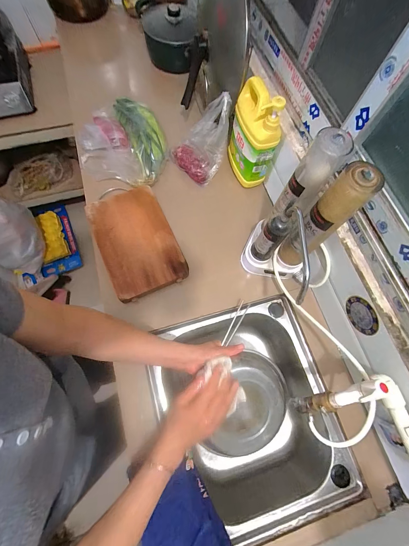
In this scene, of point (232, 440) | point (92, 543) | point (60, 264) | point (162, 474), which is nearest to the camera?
point (92, 543)

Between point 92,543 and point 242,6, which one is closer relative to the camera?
point 92,543

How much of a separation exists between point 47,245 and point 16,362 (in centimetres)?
135.7

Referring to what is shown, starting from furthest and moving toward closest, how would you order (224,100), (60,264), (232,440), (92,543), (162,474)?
(60,264) → (224,100) → (232,440) → (162,474) → (92,543)

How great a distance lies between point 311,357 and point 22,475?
551 millimetres

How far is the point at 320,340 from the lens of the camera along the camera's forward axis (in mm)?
572

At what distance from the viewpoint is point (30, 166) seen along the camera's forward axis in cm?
121.8

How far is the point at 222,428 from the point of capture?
47.1 centimetres

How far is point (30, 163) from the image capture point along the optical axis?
1.210 metres

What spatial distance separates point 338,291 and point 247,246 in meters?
0.225

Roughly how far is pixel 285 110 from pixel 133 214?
44.2 cm

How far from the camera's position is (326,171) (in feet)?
1.272

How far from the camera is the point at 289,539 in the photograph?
451 millimetres

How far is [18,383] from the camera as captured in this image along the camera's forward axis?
224 millimetres

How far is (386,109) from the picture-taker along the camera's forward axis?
0.360m

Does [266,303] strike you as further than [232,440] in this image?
Yes

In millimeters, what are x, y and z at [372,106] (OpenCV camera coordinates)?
(256, -254, 369)

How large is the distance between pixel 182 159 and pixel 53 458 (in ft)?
2.213

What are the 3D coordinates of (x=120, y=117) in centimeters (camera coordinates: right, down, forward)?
(-25.0, -46.4, 72.3)

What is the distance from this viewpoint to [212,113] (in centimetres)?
62.0

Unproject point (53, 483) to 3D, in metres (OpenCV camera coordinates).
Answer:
(-0.162, 0.226, 0.260)

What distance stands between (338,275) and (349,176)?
0.246 m

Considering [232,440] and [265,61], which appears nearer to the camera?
[232,440]
